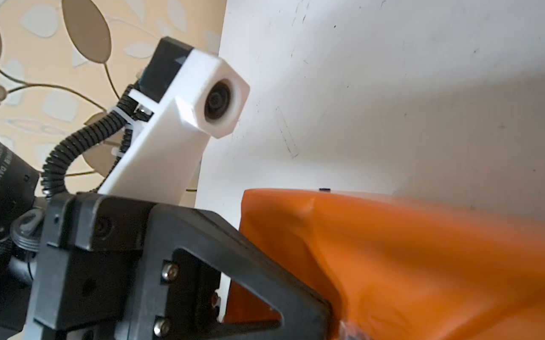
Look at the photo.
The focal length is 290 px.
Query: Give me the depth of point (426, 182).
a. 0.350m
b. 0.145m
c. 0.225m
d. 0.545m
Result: c. 0.225m
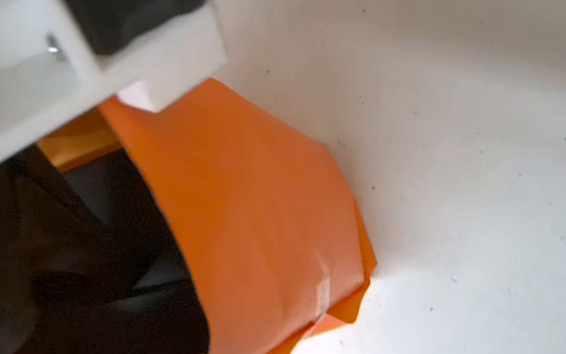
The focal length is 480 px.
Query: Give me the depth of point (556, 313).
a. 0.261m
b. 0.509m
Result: a. 0.261m
